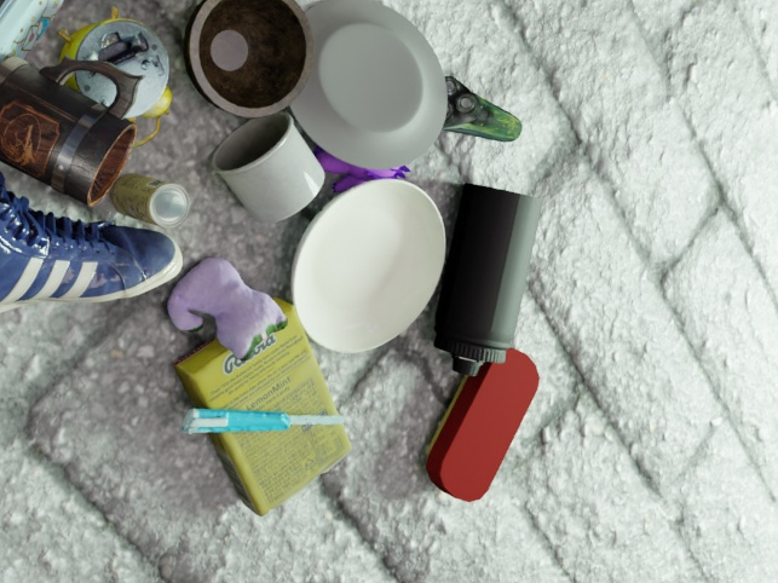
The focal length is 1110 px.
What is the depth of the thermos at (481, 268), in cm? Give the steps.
Edges: (503, 190), (464, 375)
Real span across the view ≈ 20.1 cm
Span in the image = √((503 − 464)² + (375 − 190)²) = 189 px
Distance from the camera = focal length × real span ÷ span in the image = 1110 × 20.1 ÷ 189 = 118.0 cm
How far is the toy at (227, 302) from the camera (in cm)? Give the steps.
Edges: (183, 276), (258, 340)
Real span across the view ≈ 8.9 cm
Span in the image = √((258 − 183)² + (340 − 276)²) = 99 px
Distance from the camera = focal length × real span ÷ span in the image = 1110 × 8.9 ÷ 99 = 99.8 cm
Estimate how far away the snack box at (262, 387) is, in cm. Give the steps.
Edges: (210, 339), (291, 497)
Real span across the view ≈ 16.9 cm
Span in the image = √((291 − 210)² + (497 − 339)²) = 178 px
Distance from the camera = focal length × real span ÷ span in the image = 1110 × 16.9 ÷ 178 = 105.4 cm
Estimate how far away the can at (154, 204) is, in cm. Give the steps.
Edges: (111, 188), (189, 211)
Real span across the view ≈ 6.9 cm
Span in the image = √((189 − 111)² + (211 − 188)²) = 81 px
Distance from the camera = focal length × real span ÷ span in the image = 1110 × 6.9 ÷ 81 = 94.6 cm
